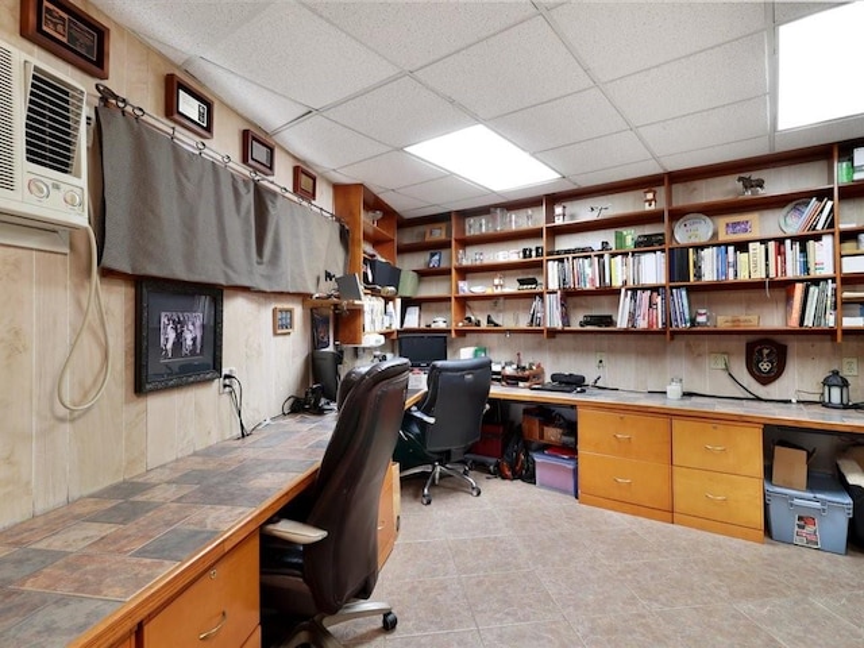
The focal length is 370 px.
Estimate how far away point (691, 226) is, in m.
2.932
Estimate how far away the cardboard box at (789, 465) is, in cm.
230.3
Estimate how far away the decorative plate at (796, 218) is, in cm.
263.3
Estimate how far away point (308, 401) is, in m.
2.461
